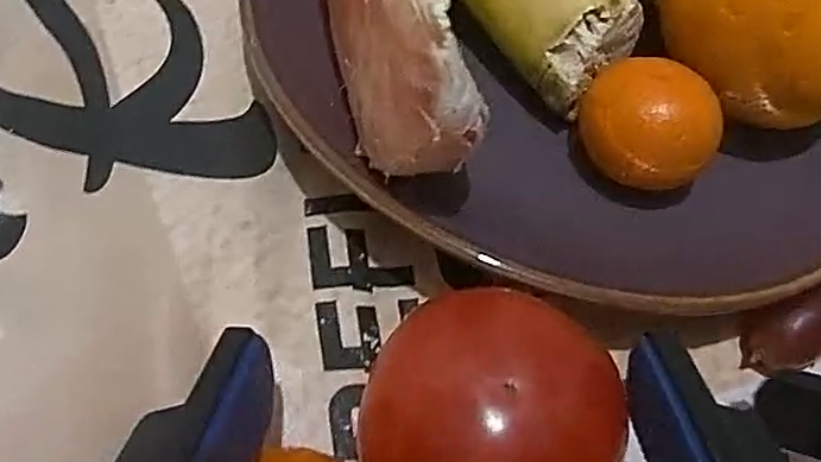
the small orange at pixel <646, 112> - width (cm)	3.3
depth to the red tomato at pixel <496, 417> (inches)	4.1
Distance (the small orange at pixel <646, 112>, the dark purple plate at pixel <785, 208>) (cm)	5.1
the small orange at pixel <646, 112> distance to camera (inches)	6.3
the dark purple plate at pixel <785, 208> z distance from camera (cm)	17.6
